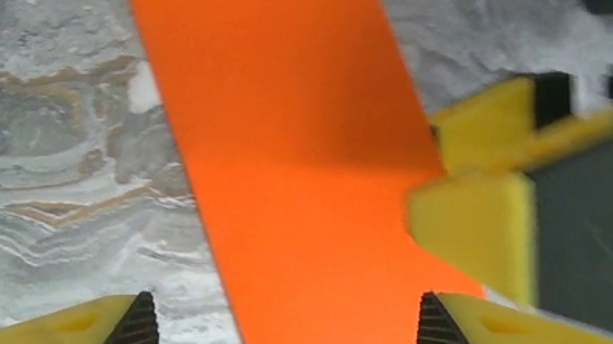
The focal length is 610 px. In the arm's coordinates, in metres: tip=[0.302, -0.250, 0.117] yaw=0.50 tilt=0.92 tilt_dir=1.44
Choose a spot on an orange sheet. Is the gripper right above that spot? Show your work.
Orange sheet: pixel (294, 110)
Where the gripper would land: (61, 293)
Error right in the image ≈ 0.078 m
Error up in the image ≈ 0.064 m
Image right, in the arm's axes = (cos(yaw), sin(yaw)) = (cos(0.50), sin(0.50)) = (0.878, 0.479)
Image up, in the arm's axes = (-sin(yaw), cos(yaw)) = (-0.479, 0.878)
Move = error right * image right + error up * image up = 0.078 * (0.878, 0.479) + 0.064 * (-0.479, 0.878) = (0.038, 0.094) m
Target = tip + move = (0.302, -0.250) + (0.038, 0.094) = (0.340, -0.156) m
Length of the move = sqrt(0.038^2 + 0.094^2) = 0.101 m
Lined up (within 0.02 m)? 0.101 >= 0.02, so no
